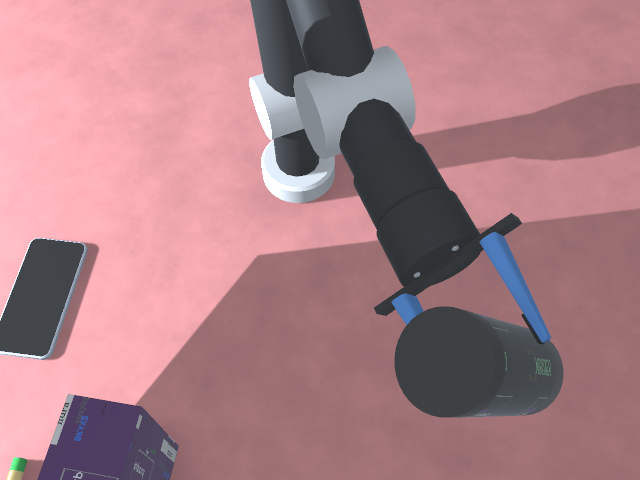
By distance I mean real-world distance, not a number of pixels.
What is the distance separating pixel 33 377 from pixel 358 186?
478mm

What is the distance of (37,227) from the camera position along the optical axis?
2.826 feet

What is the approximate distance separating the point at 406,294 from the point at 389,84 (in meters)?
0.17

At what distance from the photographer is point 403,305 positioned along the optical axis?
484 millimetres

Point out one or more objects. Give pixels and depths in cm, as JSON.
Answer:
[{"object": "bottle", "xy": [475, 366], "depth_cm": 36.2}]

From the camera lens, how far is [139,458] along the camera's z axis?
0.60m

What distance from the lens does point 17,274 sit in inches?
32.36

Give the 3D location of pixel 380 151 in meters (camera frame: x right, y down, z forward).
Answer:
(0.045, -0.066, 0.500)

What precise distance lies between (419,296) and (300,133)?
0.24 metres

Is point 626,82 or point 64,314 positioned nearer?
point 64,314

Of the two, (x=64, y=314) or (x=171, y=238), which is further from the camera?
(x=171, y=238)

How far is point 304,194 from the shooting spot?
851mm

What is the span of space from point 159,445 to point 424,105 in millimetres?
574

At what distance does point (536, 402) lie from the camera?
42.9 centimetres

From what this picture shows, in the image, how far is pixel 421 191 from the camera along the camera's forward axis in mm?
480

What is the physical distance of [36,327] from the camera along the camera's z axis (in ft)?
2.58

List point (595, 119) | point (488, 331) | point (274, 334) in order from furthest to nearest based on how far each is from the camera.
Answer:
point (595, 119)
point (274, 334)
point (488, 331)

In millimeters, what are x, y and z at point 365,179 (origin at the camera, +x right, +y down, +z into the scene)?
(34, -45, 504)
